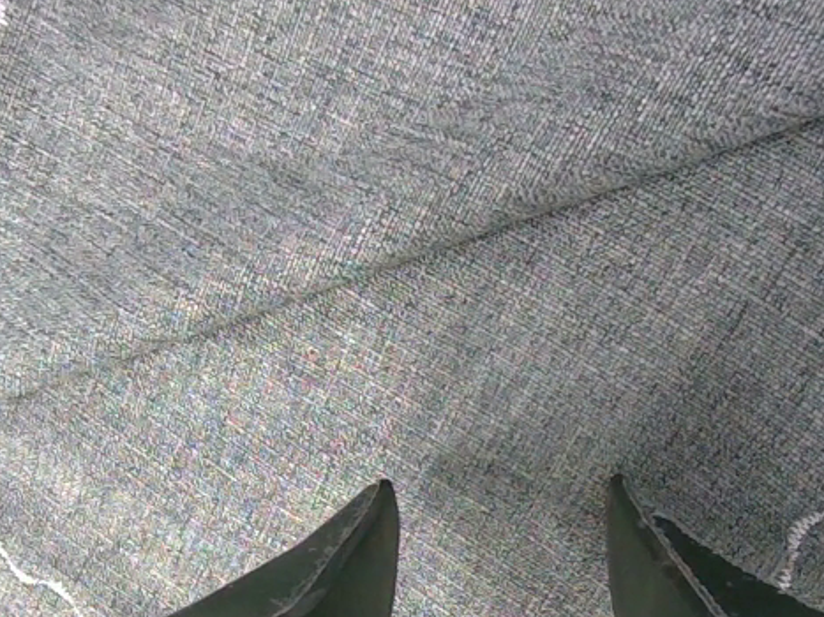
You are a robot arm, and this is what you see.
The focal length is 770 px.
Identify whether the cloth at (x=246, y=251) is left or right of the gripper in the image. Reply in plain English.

To grasp the cloth at (x=246, y=251), the jaws have to slide left.

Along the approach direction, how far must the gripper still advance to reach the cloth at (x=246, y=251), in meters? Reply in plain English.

Along where the gripper points, the separation between its tips and the cloth at (x=246, y=251) is 0.050 meters.

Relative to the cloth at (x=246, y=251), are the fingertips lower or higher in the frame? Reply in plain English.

The fingertips are lower in the frame.

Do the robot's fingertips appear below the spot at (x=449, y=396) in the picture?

Yes.

